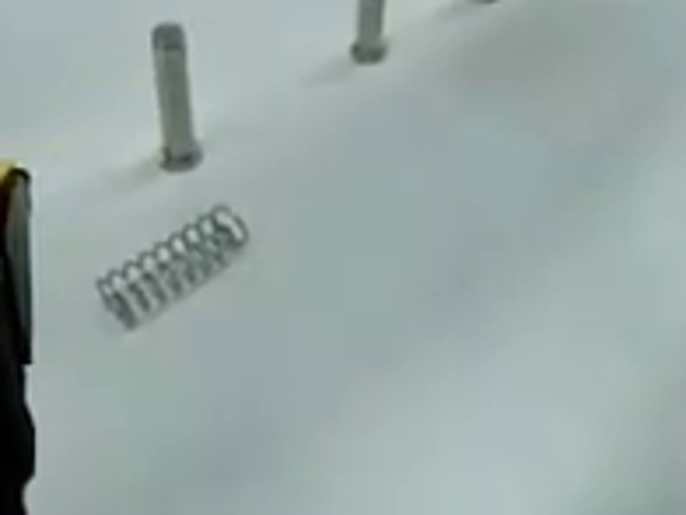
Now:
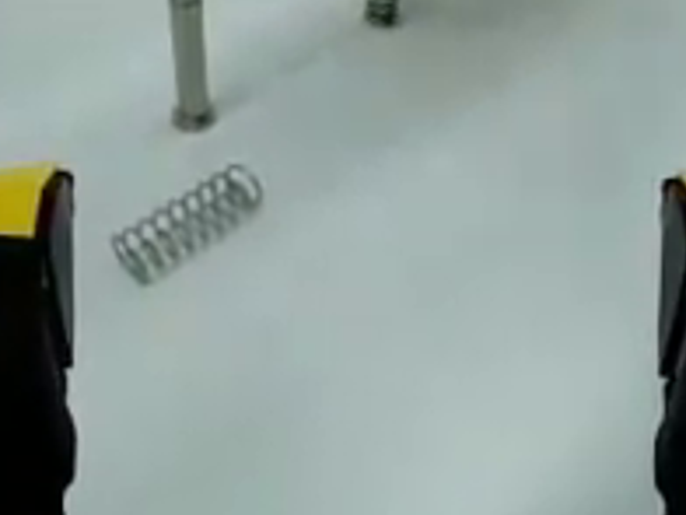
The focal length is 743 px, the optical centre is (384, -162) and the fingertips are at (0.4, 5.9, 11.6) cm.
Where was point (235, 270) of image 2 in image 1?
[224, 307]
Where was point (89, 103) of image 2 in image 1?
[73, 142]
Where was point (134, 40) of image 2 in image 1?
[118, 80]
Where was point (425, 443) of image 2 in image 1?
[419, 475]
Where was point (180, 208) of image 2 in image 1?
[166, 250]
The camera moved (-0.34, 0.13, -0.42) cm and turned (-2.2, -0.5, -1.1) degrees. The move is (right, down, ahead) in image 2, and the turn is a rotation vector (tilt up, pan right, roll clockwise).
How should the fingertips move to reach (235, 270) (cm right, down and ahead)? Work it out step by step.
In image 1: (224, 307)
Lens distortion: too large to triangulate
Depth by eye ≈ 19.6 cm
Right of the camera ≈ -4.5 cm
Down from the camera ≈ 13.2 cm
From the fingertips = (right, down, depth) − fingertips = (-4.5, 13.2, 19.6) − (0.4, 5.9, 11.6) = (-4.9, 7.3, 8.0) cm
If I closed now, would that point be between the fingertips? no
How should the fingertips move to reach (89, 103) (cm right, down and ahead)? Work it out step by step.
In image 1: (73, 142)
Lens distortion: too large to triangulate
Depth by eye ≈ 26.1 cm
Right of the camera ≈ -11.5 cm
Down from the camera ≈ 10.4 cm
From the fingertips = (right, down, depth) − fingertips = (-11.5, 10.4, 26.1) − (0.4, 5.9, 11.6) = (-11.9, 4.5, 14.5) cm
If I closed now, would that point be between the fingertips? no
